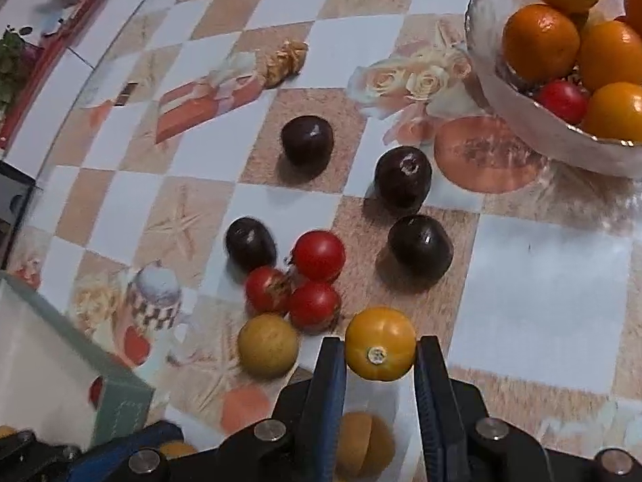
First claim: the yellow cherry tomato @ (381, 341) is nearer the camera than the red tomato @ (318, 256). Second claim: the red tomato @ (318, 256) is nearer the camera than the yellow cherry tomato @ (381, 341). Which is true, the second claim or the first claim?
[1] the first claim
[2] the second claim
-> 1
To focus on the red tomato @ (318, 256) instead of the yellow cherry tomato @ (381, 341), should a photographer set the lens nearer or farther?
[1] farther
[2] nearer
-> 1
